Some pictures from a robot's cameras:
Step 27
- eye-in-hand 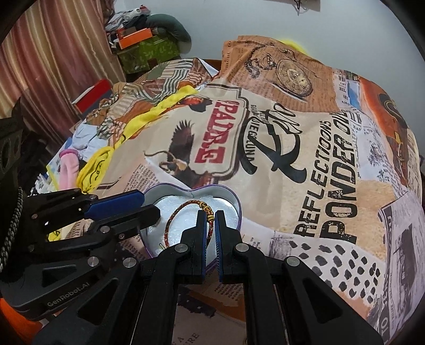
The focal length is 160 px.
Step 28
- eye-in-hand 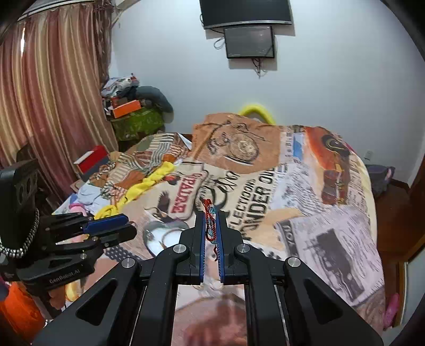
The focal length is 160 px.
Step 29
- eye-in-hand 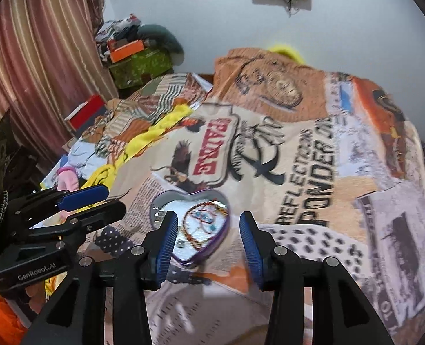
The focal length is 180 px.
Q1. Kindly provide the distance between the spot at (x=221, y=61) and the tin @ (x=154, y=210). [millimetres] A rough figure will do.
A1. The distance is about 529 millimetres.

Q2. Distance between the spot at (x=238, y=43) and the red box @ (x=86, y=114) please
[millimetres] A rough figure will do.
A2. I get 1224 millimetres.

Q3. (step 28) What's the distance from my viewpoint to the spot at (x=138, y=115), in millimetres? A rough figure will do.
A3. I'd estimate 1470 millimetres.

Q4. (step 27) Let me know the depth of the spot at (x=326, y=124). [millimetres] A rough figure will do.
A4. Depth: 211 millimetres.

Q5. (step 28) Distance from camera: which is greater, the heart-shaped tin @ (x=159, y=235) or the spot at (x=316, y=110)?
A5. I think the spot at (x=316, y=110).

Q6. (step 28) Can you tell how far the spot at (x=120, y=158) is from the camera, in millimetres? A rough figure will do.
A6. Around 990 millimetres.

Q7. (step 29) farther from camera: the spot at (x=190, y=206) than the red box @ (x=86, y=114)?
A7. no

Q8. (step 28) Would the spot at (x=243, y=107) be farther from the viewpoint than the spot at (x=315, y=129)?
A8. yes

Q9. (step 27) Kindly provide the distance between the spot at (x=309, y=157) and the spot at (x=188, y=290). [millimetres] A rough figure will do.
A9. They're about 210 millimetres apart.

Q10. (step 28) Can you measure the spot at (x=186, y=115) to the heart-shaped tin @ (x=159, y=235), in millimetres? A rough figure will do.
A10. Somewhere around 1589 millimetres.

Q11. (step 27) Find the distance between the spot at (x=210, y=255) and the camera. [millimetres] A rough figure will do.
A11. Roughly 132 millimetres.

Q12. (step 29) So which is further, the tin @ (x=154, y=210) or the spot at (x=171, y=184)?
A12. The spot at (x=171, y=184), I'd say.

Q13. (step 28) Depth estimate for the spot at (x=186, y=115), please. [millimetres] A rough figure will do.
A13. About 1696 millimetres.

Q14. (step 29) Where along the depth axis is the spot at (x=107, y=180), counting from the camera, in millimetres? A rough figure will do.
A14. 500 millimetres, roughly.

